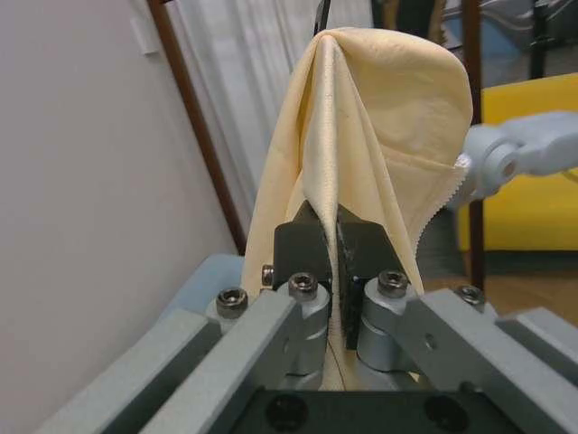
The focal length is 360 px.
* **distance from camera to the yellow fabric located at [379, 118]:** 9.2 inches
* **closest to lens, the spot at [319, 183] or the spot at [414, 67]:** the spot at [319, 183]
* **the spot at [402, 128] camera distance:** 9.3 inches
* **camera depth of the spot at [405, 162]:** 9.6 inches
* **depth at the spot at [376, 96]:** 8.9 inches
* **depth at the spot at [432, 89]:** 8.8 inches
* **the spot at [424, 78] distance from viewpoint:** 8.7 inches
